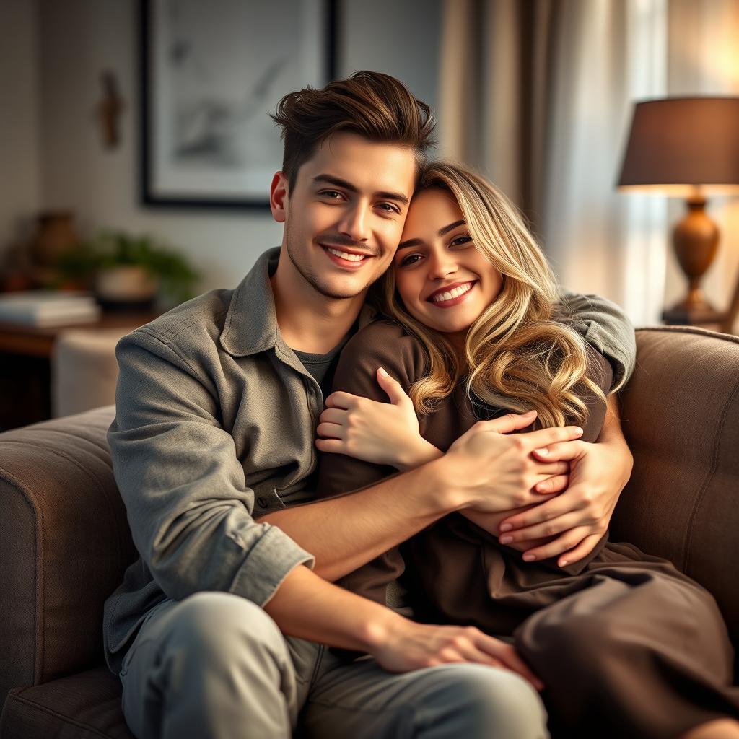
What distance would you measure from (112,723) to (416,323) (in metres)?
0.86

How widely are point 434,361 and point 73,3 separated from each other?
162 inches

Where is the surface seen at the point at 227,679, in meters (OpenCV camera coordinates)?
(-0.18, 0.39, 1.15)

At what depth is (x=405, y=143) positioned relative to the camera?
169 centimetres

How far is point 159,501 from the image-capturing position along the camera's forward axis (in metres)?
1.38

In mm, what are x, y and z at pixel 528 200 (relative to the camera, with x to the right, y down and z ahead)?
(622, -658, 3588)

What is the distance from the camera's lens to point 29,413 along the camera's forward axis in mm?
4438

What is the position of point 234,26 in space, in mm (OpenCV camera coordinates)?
(-636, -1613, 4316)

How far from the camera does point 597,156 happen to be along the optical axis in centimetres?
340

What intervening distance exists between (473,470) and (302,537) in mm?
291

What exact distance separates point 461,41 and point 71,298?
208 centimetres

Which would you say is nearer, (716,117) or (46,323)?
(716,117)

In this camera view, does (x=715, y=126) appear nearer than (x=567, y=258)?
Yes

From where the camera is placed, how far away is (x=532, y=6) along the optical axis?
3.48 metres

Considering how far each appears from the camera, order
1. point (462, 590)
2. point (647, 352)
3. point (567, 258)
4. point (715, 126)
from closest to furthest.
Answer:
point (462, 590)
point (647, 352)
point (715, 126)
point (567, 258)

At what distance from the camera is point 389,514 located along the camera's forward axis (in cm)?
142

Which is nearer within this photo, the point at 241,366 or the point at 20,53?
the point at 241,366

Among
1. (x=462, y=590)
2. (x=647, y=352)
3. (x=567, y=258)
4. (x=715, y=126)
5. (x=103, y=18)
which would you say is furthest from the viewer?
(x=103, y=18)

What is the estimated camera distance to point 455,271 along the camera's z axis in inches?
66.3

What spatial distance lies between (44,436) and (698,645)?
46.2 inches

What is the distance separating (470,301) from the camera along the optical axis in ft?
5.55

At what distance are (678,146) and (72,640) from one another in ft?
7.15

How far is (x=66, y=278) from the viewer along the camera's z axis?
4.68 metres
